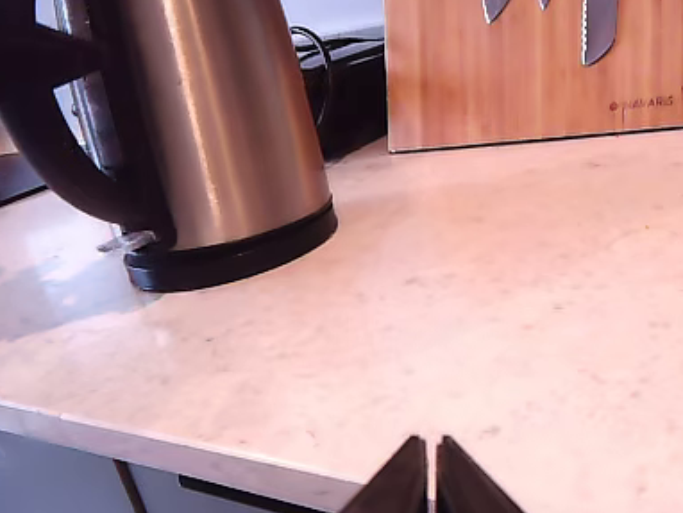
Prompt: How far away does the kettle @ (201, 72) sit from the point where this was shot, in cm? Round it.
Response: Around 50 centimeters.

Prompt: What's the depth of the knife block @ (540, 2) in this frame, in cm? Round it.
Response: It's 67 centimeters away.

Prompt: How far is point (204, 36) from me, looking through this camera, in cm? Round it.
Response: Looks like 49 centimeters.

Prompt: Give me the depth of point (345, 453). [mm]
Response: That's 304 millimeters.

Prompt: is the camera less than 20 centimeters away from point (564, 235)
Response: no

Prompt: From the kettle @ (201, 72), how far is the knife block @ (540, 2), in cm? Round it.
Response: I'd say 32 centimeters.

